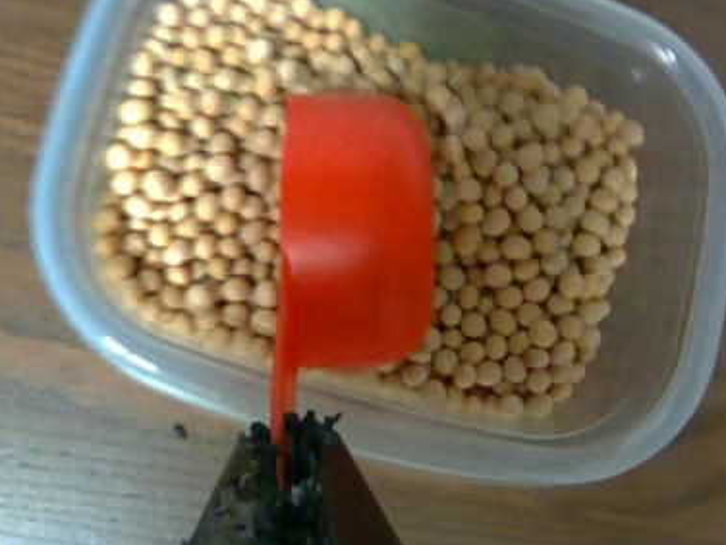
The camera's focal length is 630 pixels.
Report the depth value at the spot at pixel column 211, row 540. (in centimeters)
6.9
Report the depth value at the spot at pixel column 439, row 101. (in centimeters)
16.9
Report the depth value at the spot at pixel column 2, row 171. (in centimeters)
18.8
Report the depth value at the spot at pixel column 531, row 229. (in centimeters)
17.3
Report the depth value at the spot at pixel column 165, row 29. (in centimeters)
14.6
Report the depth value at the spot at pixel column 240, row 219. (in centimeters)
15.3
